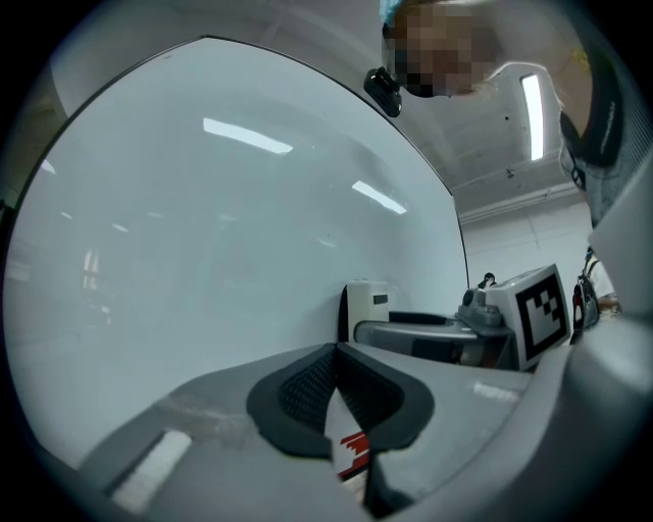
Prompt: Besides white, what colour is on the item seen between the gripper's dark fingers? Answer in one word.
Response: Red

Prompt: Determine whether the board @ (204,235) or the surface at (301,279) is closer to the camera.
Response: The board @ (204,235).

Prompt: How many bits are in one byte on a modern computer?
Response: Eight bits

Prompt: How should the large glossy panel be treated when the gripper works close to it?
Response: Approach it slowly and touch it only lightly, so the surface isn't scratched or knocked.

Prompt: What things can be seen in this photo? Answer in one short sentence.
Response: There is a big shiny white board, gripper fingers, a device with a black-and-white square marker, ceiling lights and people.

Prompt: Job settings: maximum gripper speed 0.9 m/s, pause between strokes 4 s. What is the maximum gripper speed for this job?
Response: 0.9 m/s

